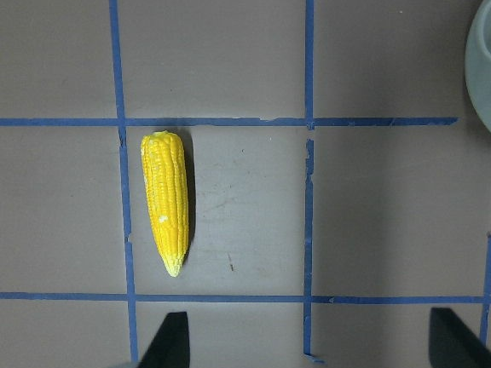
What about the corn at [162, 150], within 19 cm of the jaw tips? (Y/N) N.
